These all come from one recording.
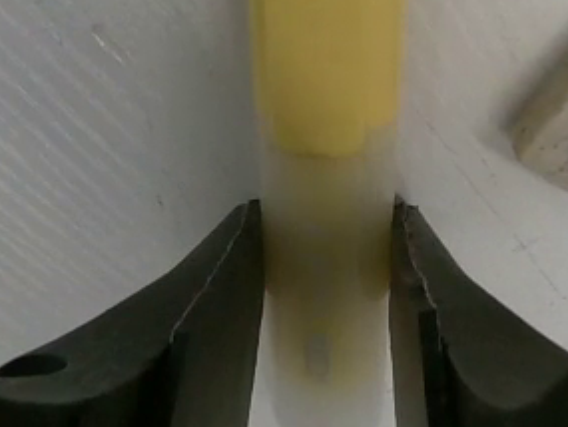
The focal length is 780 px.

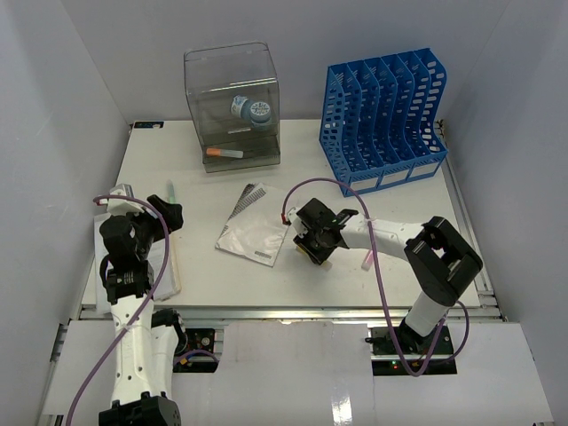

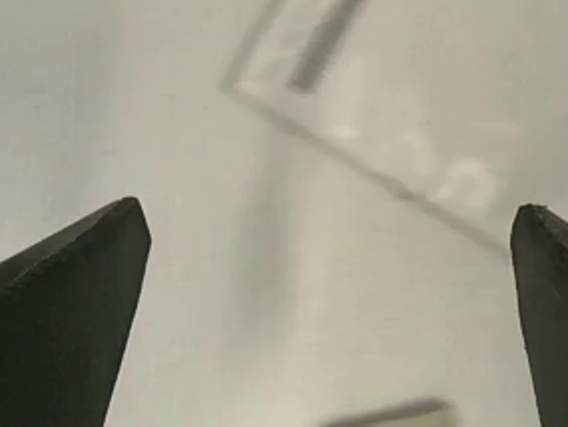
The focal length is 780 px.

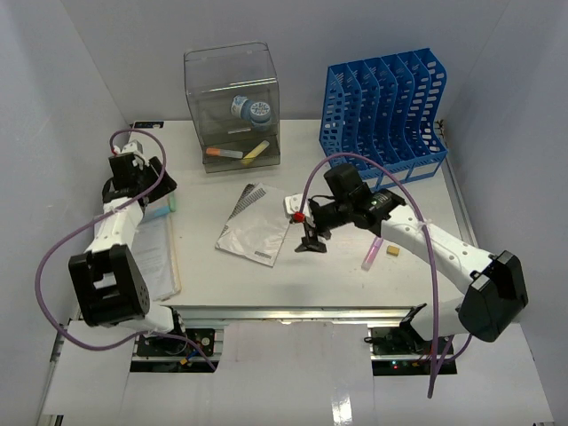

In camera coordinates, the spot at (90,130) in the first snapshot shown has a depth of fourteen centimetres.
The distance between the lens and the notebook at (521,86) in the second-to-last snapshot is thirty-two centimetres.
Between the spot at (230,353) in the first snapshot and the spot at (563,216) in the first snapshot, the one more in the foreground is the spot at (230,353) in the first snapshot.
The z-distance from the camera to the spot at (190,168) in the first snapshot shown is fifteen centimetres.
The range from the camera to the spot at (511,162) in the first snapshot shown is fourteen centimetres.
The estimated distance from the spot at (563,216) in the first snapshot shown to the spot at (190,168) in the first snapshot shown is seven centimetres.
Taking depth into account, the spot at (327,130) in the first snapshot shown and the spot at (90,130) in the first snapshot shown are four centimetres apart.
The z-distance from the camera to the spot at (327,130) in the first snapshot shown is twelve centimetres.
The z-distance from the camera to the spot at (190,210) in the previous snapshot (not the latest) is thirty-two centimetres.
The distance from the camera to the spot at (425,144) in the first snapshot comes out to fourteen centimetres.
